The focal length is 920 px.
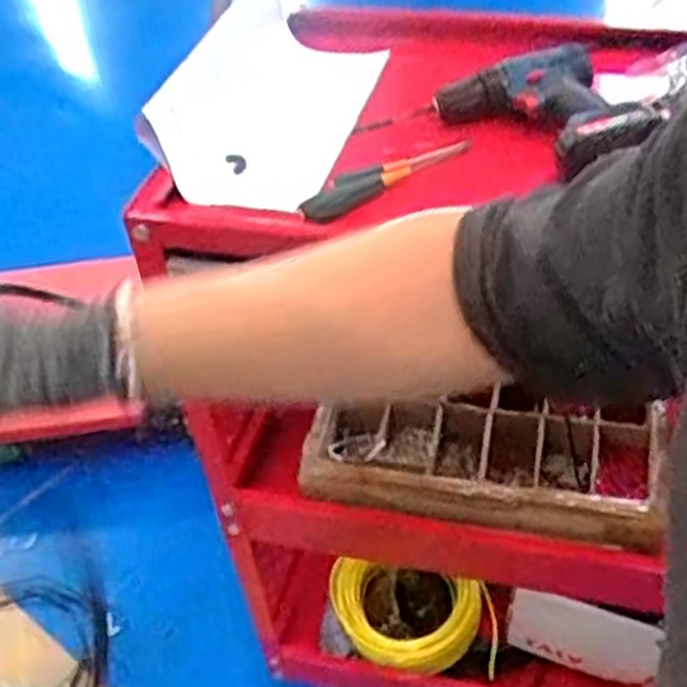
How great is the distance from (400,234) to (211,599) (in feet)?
4.424

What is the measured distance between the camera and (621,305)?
0.308 meters

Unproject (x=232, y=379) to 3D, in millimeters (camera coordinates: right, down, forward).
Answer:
(-53, 17, 447)

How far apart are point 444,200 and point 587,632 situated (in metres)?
0.685

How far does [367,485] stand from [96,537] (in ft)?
3.018

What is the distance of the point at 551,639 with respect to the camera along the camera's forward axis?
1302 millimetres

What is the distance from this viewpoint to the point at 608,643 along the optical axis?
1257 mm

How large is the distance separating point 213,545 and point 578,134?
1164 millimetres

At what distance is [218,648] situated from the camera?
63.02 inches

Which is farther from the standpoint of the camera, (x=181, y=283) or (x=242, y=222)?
(x=242, y=222)

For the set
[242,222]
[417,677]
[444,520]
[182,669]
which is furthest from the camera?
[182,669]

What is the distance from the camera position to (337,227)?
2.707ft

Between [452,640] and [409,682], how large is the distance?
0.325ft

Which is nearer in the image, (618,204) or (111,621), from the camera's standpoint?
(618,204)

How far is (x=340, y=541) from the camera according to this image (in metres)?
1.116

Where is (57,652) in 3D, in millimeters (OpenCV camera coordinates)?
(-489, 529, 1638)

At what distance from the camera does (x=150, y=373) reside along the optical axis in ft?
1.414

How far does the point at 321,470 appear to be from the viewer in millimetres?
1062

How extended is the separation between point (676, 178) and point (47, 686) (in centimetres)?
155.2

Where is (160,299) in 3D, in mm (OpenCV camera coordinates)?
(-84, -20, 432)

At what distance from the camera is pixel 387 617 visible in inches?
53.81

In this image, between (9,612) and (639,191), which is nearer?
(639,191)

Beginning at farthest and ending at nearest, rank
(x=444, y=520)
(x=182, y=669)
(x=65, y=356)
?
(x=182, y=669) > (x=444, y=520) > (x=65, y=356)
